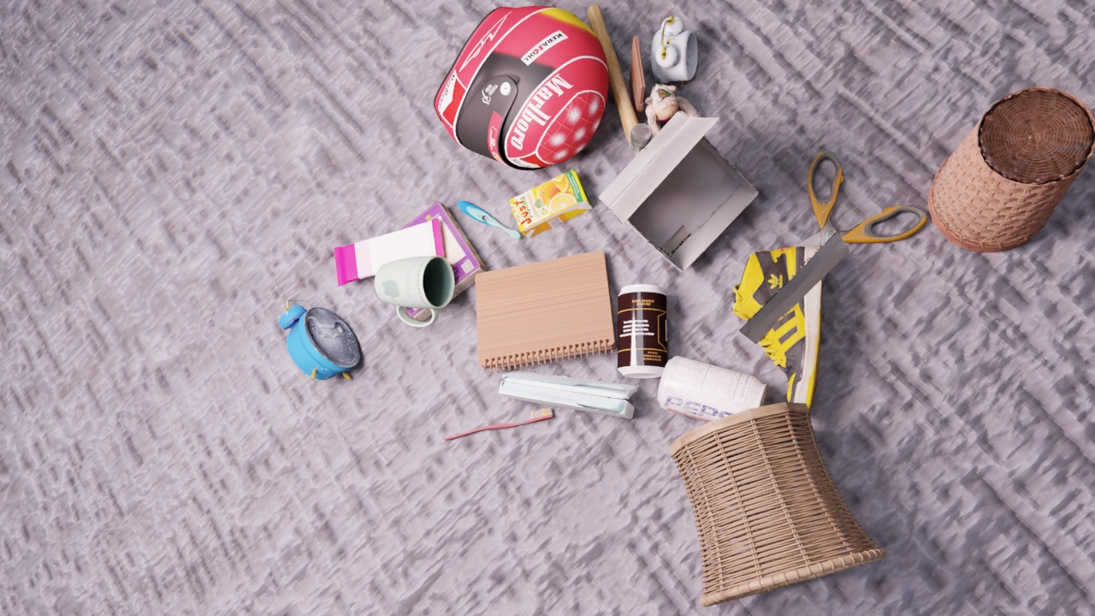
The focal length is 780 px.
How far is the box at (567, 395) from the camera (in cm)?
116.0
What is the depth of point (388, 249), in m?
1.279
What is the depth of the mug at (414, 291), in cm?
122.7
